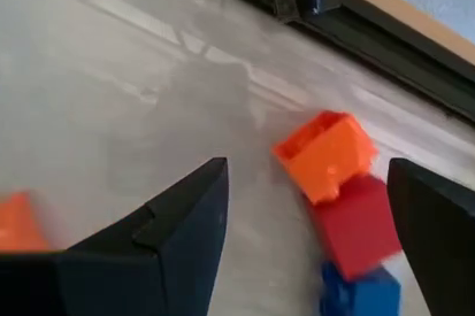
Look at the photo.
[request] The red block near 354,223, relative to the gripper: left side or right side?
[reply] right
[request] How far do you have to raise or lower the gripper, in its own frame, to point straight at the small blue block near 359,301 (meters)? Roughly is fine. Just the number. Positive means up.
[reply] -0.06
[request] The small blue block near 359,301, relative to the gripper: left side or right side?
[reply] right
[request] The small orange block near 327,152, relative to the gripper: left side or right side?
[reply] right
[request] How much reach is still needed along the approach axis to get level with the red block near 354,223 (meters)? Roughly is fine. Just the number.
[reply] 0.02
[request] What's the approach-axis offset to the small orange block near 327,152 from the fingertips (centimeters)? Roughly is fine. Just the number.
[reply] 3
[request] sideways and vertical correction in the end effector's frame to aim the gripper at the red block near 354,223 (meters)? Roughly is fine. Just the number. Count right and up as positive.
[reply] 0.02, -0.03
